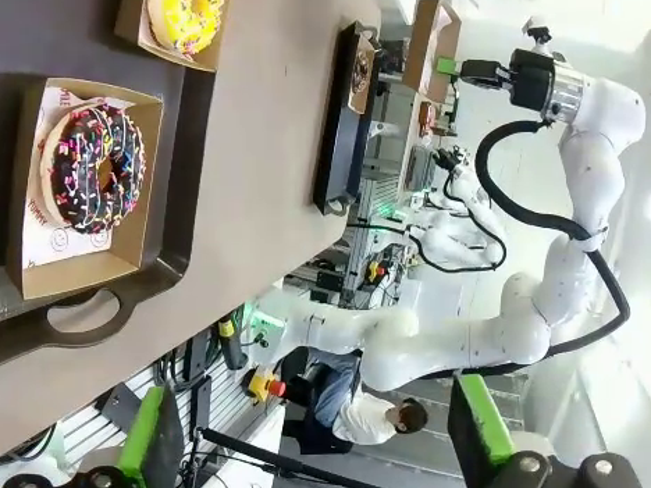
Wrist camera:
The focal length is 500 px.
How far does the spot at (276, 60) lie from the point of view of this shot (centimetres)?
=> 65.1 cm
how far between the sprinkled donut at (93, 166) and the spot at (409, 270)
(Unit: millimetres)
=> 3044 mm
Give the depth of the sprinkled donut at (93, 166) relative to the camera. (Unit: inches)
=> 12.3 in
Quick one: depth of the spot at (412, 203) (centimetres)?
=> 312.8 cm
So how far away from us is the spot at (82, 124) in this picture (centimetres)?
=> 29.9 cm
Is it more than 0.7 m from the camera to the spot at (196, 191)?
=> no
